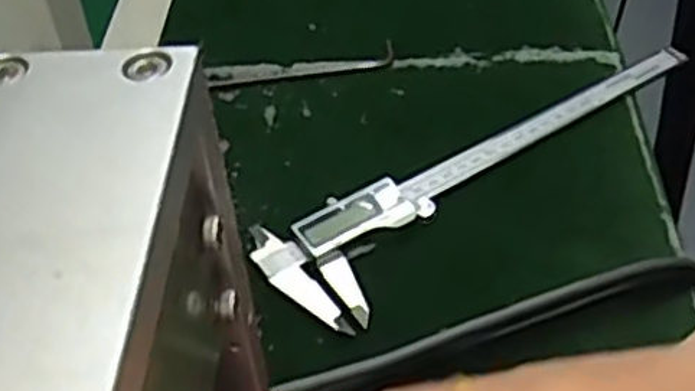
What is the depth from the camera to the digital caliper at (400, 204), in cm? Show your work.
Edge pixels: (254, 246), (683, 59)
True span across the line of sight ≈ 25.3 cm
Span in pixels = √((683 - 254)² + (246 - 59)²) = 468 px
Focal length ≈ 920 px
Depth = focal length × true span / span in pixels = 920 × 25.3 / 468 = 49.7 cm
